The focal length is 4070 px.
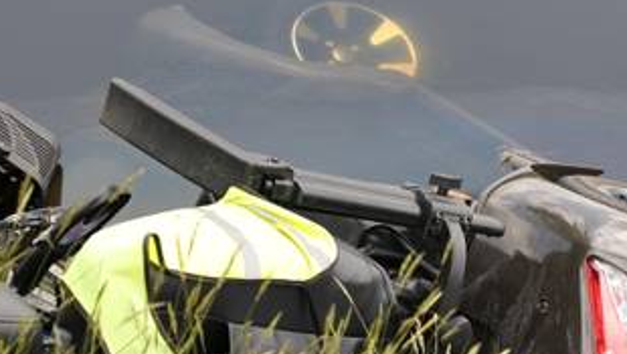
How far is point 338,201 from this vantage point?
6043 millimetres

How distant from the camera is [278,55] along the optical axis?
7.79 meters

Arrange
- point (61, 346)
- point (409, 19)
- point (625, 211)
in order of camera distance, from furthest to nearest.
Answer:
point (409, 19)
point (625, 211)
point (61, 346)

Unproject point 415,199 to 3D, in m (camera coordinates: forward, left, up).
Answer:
(6.33, -0.16, -0.03)

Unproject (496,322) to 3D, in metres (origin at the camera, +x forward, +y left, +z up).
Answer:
(6.65, -0.30, -0.24)

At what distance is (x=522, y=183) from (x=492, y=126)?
37.8 inches

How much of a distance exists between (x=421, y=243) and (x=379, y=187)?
1.04ft

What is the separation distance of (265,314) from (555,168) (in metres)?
1.67

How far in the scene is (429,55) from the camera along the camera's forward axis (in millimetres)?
7887

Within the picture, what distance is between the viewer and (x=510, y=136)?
7.90 m

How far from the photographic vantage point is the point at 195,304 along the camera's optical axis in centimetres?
558

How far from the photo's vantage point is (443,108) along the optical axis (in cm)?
786

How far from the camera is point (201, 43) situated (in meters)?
7.65

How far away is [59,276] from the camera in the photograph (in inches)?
236

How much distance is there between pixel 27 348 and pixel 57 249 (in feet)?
2.35

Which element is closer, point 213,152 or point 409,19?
point 213,152

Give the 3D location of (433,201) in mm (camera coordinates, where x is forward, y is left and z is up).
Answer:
(6521, -193, -39)

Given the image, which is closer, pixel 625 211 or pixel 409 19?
pixel 625 211

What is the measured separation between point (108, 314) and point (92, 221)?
81 cm

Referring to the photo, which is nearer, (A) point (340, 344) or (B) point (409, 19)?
(A) point (340, 344)

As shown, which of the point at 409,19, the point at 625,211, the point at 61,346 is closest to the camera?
the point at 61,346

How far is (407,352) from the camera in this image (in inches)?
253

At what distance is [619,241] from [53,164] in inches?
43.2
